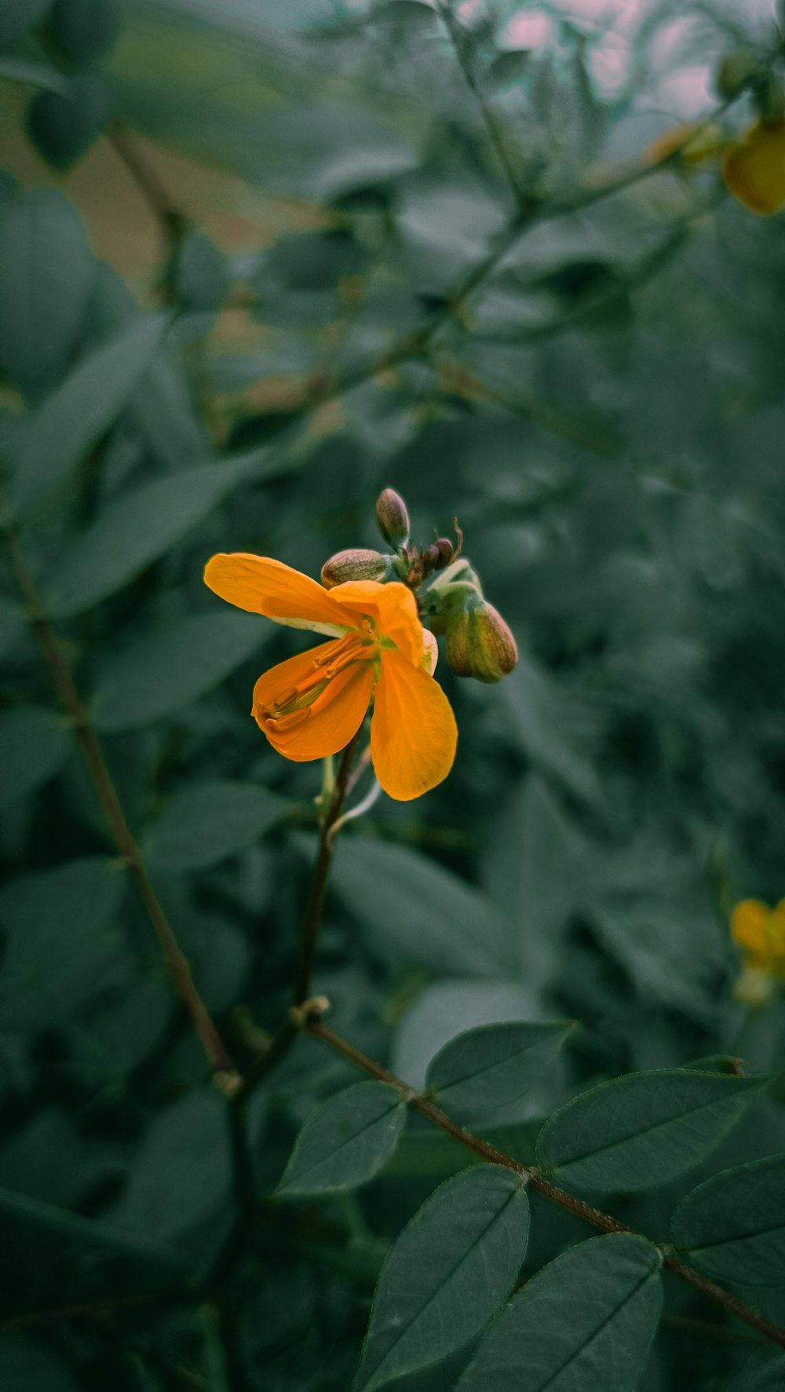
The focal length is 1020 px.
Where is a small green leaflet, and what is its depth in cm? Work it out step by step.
Location: (640, 1127)
Edge pixels: (538, 1163), (763, 1085)
Size in pixels = √((763 - 538)² + (1163 - 1085)²) = 238 px
Real size ≈ 3.3 cm
Depth = focal length × real size / size in pixels = 1020 × 3.3 / 238 = 14.1 cm
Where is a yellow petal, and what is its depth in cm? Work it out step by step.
Location: (410, 729)
Edge pixels: (401, 653), (417, 797)
Size in pixels = √((417 - 401)² + (797 - 653)²) = 145 px
Real size ≈ 2.0 cm
Depth = focal length × real size / size in pixels = 1020 × 2.0 / 145 = 14.1 cm
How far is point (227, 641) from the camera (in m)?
0.202
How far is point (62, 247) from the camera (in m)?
0.206
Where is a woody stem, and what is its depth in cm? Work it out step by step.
Location: (322, 871)
Edge pixels: (297, 1002), (361, 727)
Size in pixels = √((361 - 297)² + (1002 - 727)²) = 282 px
Real size ≈ 4.3 cm
Depth = focal length × real size / size in pixels = 1020 × 4.3 / 282 = 15.6 cm
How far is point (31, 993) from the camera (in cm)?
19.0
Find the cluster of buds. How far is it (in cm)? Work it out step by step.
Location: (435, 592)
Edge pixels: (376, 520), (512, 667)
Size in pixels = √((512 - 376)² + (667 - 520)²) = 200 px
Real size ≈ 3.0 cm
Depth = focal length × real size / size in pixels = 1020 × 3.0 / 200 = 15.3 cm
